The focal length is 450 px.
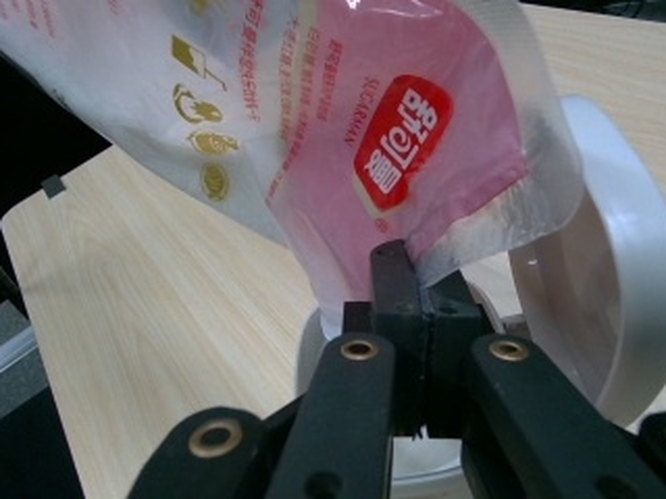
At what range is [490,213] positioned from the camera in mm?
85

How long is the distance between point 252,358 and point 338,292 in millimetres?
165

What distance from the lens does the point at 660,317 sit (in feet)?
0.242

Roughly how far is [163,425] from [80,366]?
0.100 m

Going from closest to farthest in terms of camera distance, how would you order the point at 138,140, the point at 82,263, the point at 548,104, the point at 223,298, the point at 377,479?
1. the point at 377,479
2. the point at 548,104
3. the point at 138,140
4. the point at 223,298
5. the point at 82,263

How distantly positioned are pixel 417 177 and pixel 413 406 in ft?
0.159

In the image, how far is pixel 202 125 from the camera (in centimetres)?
15.8

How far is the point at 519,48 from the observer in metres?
0.074

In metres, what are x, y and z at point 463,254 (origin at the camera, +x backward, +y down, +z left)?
(-0.091, 0.001, -0.027)

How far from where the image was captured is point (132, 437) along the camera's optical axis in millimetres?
291

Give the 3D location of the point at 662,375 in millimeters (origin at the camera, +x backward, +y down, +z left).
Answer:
(-81, 24, -63)

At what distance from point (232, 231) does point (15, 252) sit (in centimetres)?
24.9

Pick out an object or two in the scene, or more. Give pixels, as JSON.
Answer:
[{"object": "white hinged lid", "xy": [615, 271]}]

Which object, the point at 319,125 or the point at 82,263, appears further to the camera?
the point at 82,263

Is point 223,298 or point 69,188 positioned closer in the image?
point 223,298

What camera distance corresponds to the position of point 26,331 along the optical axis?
131.3 cm

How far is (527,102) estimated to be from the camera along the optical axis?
7.5 centimetres

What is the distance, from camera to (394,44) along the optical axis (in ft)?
0.293
